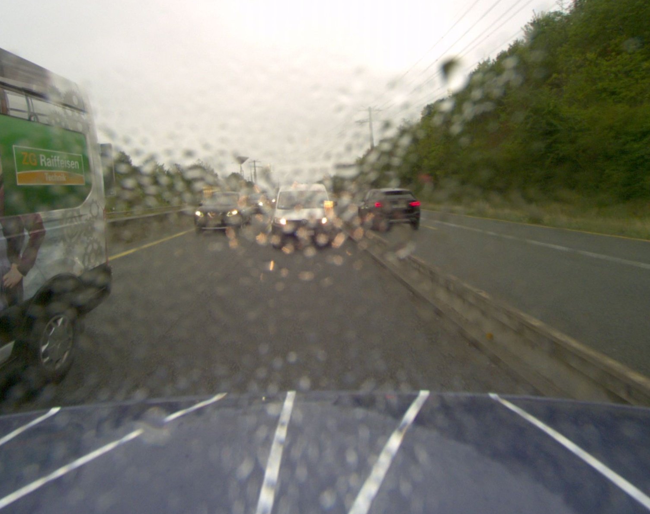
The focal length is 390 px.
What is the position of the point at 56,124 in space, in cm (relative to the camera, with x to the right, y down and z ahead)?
(-239, -116, 316)

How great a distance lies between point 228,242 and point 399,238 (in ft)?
19.1

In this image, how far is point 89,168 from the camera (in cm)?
367

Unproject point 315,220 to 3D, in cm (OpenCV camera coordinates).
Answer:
(-31, -108, 1103)

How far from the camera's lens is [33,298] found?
9.54 feet

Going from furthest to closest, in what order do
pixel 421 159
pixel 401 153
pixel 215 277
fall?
1. pixel 401 153
2. pixel 421 159
3. pixel 215 277

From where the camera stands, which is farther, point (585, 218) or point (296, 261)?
point (585, 218)

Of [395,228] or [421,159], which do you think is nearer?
[395,228]

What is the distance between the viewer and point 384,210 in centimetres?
1263

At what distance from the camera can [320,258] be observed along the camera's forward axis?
32.9 feet

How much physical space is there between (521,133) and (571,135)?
2224mm

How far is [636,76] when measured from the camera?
773 inches

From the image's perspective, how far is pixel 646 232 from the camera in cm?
1233

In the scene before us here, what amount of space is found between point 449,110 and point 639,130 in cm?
3153

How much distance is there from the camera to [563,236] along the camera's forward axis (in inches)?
511

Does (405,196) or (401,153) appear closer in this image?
(405,196)

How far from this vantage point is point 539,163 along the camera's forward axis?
2061 centimetres

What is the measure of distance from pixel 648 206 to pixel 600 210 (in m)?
1.99

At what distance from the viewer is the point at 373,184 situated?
68.6 m

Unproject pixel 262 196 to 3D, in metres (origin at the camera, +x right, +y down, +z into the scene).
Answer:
(-5.29, -5.00, 31.57)

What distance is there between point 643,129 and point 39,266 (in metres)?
18.9

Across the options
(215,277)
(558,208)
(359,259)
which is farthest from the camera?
(558,208)

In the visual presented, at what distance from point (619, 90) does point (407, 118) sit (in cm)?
5347
